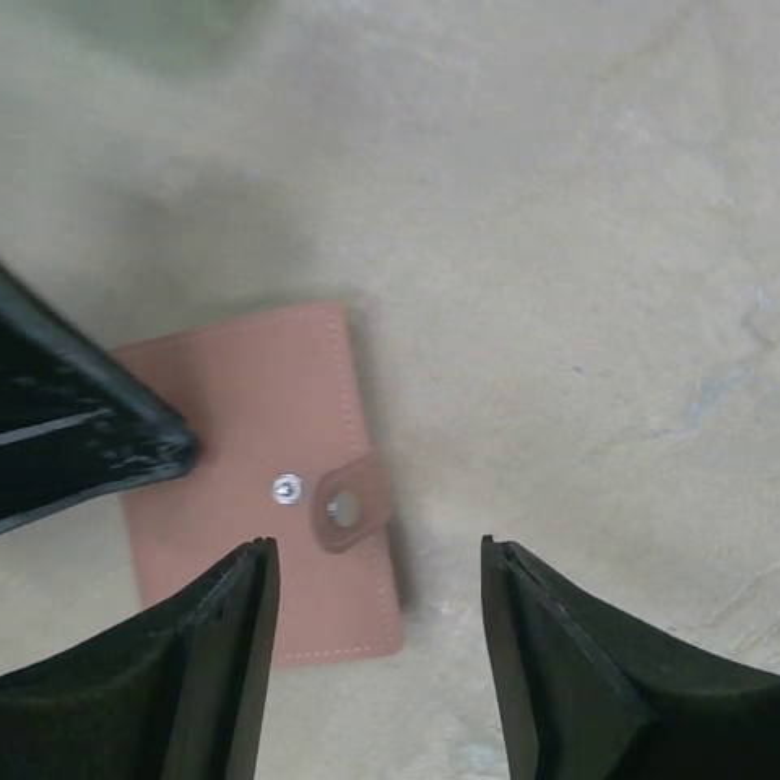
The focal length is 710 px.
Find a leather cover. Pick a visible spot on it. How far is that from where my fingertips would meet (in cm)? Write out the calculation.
Where the fingertips would meet: pixel (381, 525), depth ≈ 14.8 cm
Leather cover: pixel (249, 374), depth ≈ 21.9 cm
Forward = object depth - fingertip depth = 21.9 - 14.8 = 7.1 cm
Right of the fingertips ≈ -4.2 cm
Down from the fingertips ≈ -3.4 cm
Total distance = √(forward² + right² + down²) = √(7.1² + (-4.2)² + (-3.4)²) = 8.9 cm
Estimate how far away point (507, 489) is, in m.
0.21
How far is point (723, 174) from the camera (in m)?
0.19
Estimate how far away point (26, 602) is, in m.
0.25
